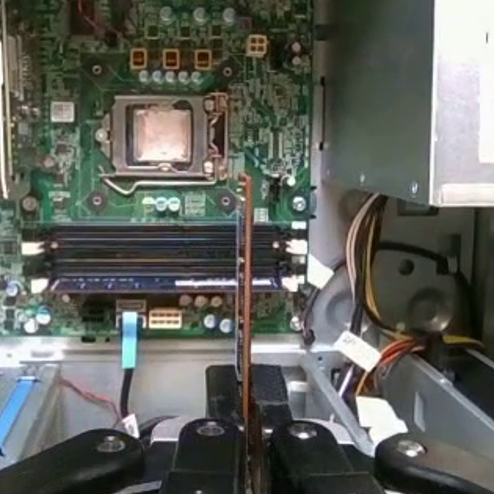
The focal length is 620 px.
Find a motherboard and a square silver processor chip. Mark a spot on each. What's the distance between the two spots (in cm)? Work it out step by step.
Motherboard: at (88, 90), depth ≈ 35.6 cm
Square silver processor chip: at (162, 127), depth ≈ 35.5 cm
Offset across the image ≈ 4.8 cm
Depth offset = 35.6 − 35.5 = 0.1 cm
Distance = √(offset across the image² + depth offset²) = √(4.8² + 0.1²) = 4.8 cm
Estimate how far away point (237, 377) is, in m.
0.160
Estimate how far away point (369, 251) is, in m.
0.372
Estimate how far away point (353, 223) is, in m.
0.363
